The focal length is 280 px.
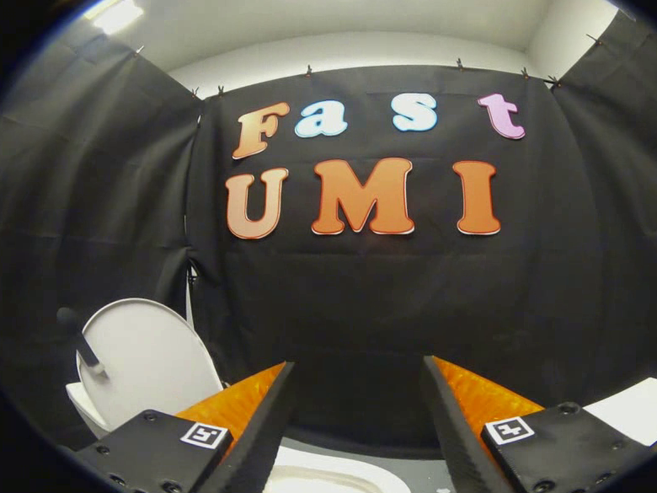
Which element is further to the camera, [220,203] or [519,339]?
[220,203]

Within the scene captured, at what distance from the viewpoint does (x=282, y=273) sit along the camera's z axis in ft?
3.662

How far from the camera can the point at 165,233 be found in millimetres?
1185

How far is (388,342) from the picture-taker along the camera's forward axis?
96.9 centimetres

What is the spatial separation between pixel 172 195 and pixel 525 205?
1609 mm

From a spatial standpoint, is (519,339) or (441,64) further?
(441,64)

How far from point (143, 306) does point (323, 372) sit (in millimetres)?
817

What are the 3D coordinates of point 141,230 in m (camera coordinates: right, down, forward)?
(-0.849, -0.088, 1.036)

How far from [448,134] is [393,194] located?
1.298 feet

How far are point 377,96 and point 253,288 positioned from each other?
115.6 cm

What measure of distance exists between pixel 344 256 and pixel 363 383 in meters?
0.604

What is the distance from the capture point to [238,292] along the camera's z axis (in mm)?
1203

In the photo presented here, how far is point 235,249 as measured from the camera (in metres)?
1.221

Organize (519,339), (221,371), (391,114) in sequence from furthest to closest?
(221,371)
(391,114)
(519,339)

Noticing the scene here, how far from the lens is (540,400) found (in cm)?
73.0

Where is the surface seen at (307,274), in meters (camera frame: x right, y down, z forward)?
(-0.083, 0.125, 1.082)

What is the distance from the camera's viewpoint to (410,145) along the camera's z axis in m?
1.020

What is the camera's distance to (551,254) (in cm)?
80.7

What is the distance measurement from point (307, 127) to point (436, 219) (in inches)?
29.56

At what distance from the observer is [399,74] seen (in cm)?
110.2

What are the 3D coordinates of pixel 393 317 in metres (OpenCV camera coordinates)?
(0.237, 0.301, 0.969)

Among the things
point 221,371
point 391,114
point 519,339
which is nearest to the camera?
point 519,339

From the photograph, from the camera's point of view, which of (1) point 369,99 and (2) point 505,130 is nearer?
(2) point 505,130
